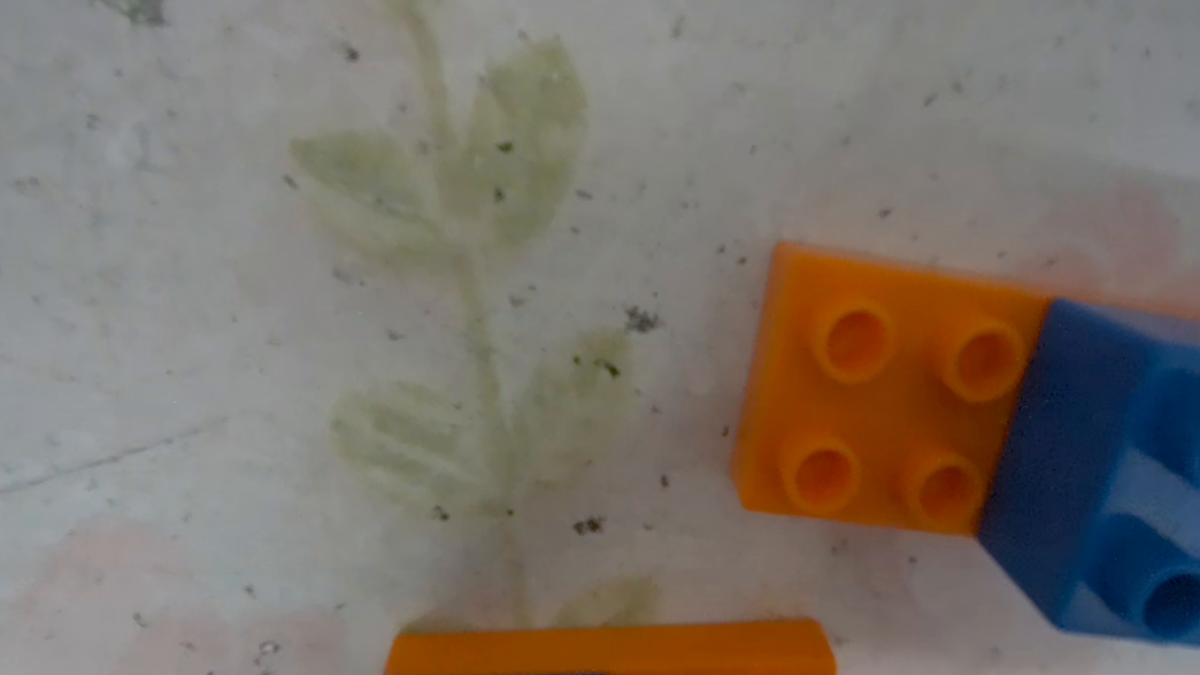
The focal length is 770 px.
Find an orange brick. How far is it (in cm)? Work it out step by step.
Pixel: (889, 351)
Edge pixels: (751, 373), (1009, 419)
Size in pixels = sqrt((1009 - 751)**2 + (419 - 373)**2) = 262 px
Physical size ~ 3.3 cm
Distance from the camera = focal length * physical size / size in pixels = 770 * 3.3 / 262 = 9.7 cm
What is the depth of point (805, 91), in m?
0.094
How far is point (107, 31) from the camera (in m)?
0.087
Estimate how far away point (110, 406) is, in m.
0.100
